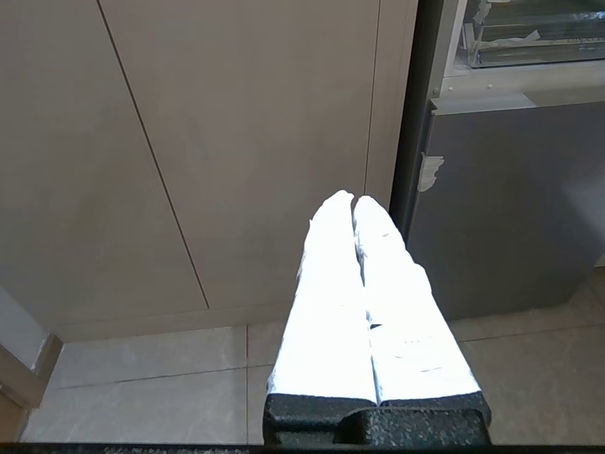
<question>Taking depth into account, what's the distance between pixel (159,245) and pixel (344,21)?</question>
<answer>Taking depth into account, pixel (159,245) and pixel (344,21) are 28.3 inches apart.</answer>
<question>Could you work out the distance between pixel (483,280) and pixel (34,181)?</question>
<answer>The vector from pixel (483,280) to pixel (34,181) has a length of 47.2 inches.</answer>
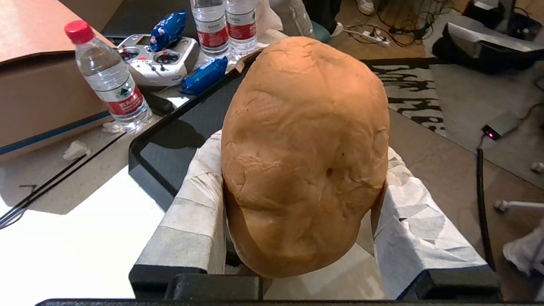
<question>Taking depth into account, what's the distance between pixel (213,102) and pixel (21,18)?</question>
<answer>Taking depth into account, pixel (213,102) and pixel (21,18) are 14.1 inches apart.</answer>
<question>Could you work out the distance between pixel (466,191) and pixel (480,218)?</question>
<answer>The vector from pixel (466,191) to pixel (480,218) has a length of 5.8 inches.</answer>
